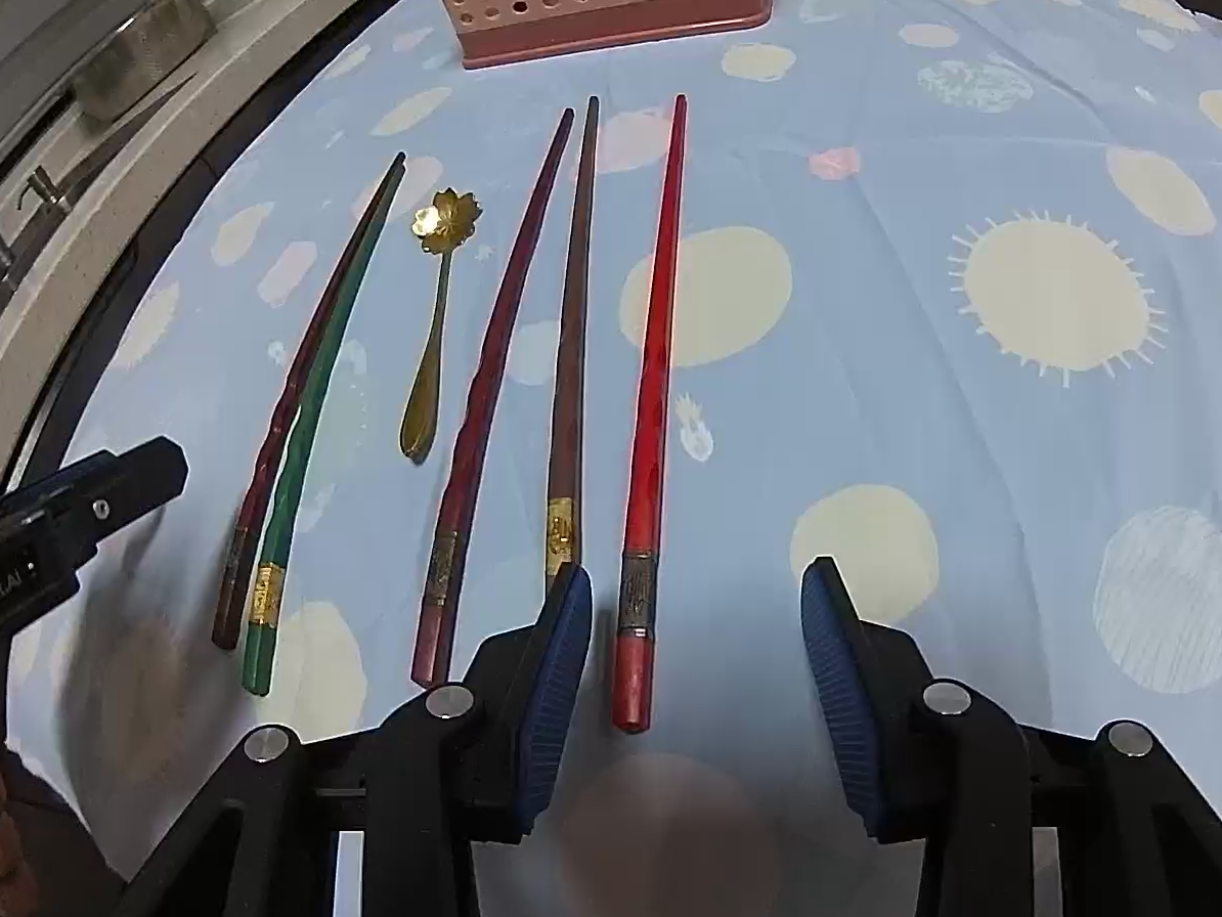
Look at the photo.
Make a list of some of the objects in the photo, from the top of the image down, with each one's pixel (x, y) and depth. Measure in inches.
1. gold spoon: [442, 226], 8.6 in
2. brown chopstick: [564, 501], 6.1 in
3. red chopstick: [439, 605], 5.7 in
4. brown chopstick: [227, 623], 6.0 in
5. red chopstick: [635, 638], 5.3 in

